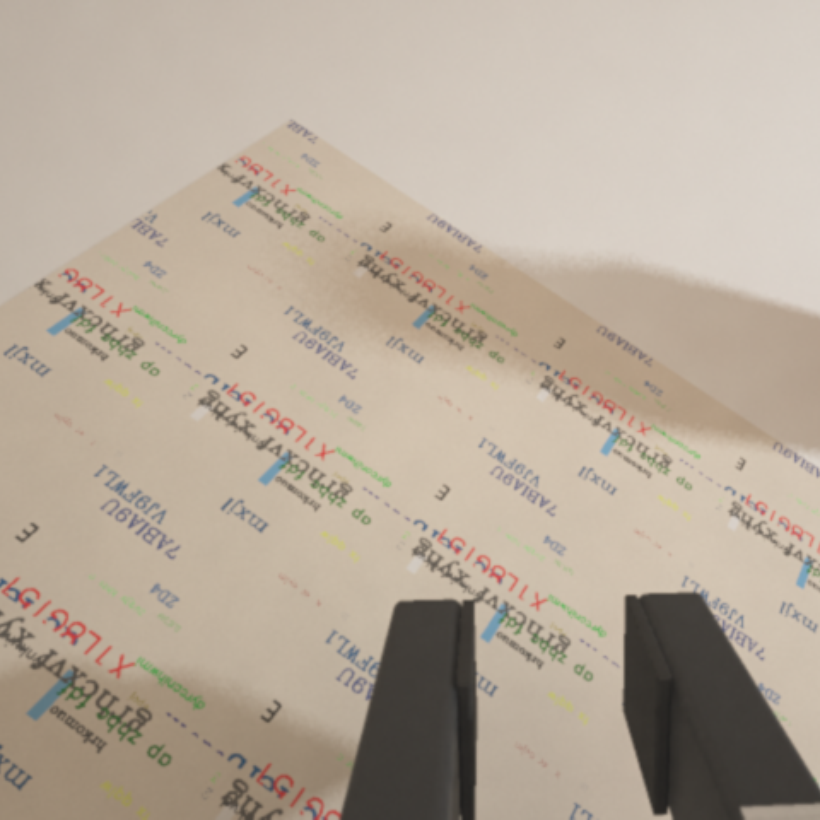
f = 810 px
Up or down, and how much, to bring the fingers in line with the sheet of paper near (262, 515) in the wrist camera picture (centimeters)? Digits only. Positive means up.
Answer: +1.6
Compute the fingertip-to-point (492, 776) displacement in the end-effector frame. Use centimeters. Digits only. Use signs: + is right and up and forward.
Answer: -1.0, -3.0, +0.8
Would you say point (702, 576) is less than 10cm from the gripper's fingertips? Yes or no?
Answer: Yes
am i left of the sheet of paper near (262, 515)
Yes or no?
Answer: No
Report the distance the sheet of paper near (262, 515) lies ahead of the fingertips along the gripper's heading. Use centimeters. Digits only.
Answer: 3.5
